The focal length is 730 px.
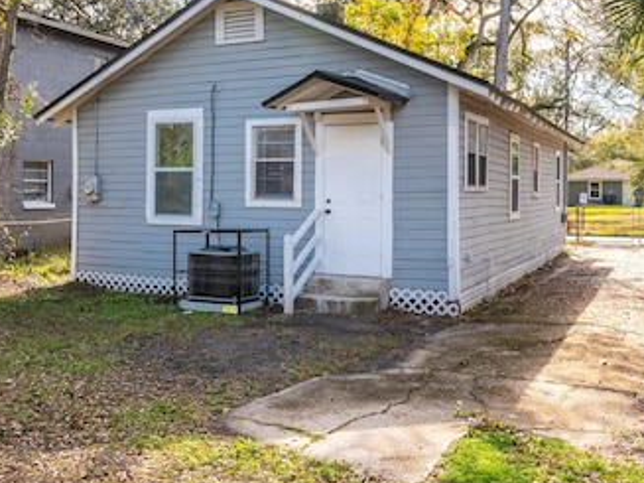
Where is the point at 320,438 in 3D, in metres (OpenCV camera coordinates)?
(-0.03, 1.22, 4.76)

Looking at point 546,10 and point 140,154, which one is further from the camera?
point 546,10

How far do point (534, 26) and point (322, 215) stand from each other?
20.0 meters

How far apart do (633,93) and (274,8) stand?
23.1 metres

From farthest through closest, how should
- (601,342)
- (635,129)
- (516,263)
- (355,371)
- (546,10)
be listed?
(635,129), (546,10), (516,263), (601,342), (355,371)

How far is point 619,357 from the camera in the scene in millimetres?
7306

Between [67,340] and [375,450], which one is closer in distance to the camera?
[375,450]

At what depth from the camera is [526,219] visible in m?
14.0

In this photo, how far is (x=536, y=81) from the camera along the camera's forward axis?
30641 mm

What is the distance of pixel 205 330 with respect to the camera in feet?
27.3

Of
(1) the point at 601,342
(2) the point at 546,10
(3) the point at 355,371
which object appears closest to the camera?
(3) the point at 355,371

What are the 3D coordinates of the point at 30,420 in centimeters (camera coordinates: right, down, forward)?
(-198, 121, 496)

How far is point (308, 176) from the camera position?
989 cm

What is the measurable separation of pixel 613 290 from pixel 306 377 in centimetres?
744

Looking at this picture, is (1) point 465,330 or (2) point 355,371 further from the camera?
(1) point 465,330

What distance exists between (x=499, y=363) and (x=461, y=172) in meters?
3.18

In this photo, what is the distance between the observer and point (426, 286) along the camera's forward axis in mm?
9355

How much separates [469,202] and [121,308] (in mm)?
4788

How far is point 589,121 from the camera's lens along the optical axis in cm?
3384

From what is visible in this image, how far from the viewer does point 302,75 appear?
9.81 m

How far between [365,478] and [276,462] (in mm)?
518

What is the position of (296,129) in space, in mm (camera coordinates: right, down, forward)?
(-358, -1538, 9933)

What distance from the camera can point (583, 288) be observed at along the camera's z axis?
12.3m
